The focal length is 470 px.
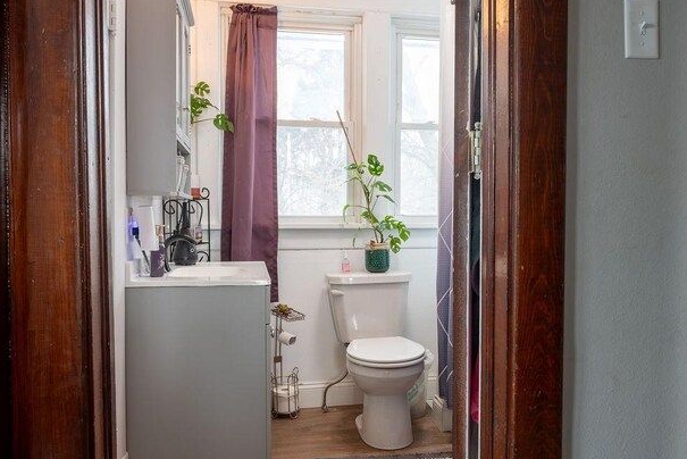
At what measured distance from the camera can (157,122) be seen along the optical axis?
164 centimetres

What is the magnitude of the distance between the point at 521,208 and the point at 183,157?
5.84 feet

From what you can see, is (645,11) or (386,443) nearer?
(645,11)

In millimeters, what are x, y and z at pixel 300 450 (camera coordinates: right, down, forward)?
(-193, 987, 2091)

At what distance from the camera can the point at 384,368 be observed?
6.56 ft

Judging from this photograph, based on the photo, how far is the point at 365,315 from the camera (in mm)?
2390

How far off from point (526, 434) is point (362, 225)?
6.15ft

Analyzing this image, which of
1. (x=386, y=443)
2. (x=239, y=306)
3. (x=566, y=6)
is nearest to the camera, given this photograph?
(x=566, y=6)

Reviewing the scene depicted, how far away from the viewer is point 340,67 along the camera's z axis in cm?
270

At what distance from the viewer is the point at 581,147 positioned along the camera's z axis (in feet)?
2.59

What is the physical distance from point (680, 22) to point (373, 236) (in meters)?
1.93

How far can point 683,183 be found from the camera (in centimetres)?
80

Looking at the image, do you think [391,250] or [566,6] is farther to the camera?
[391,250]

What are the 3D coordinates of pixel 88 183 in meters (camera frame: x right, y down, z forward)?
(-0.45, -0.08, 0.83)

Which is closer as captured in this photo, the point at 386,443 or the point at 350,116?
the point at 386,443

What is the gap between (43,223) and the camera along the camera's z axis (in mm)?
801

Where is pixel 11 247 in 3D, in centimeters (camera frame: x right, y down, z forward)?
(-56, 3, 80)

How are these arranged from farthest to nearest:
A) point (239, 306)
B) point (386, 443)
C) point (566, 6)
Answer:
point (386, 443) > point (239, 306) > point (566, 6)

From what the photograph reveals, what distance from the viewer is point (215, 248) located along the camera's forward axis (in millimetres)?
2545

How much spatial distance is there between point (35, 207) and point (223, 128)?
5.56ft

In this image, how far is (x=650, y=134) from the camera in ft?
2.61

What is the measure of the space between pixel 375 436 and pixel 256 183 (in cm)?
139

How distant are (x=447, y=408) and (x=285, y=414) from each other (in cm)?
84
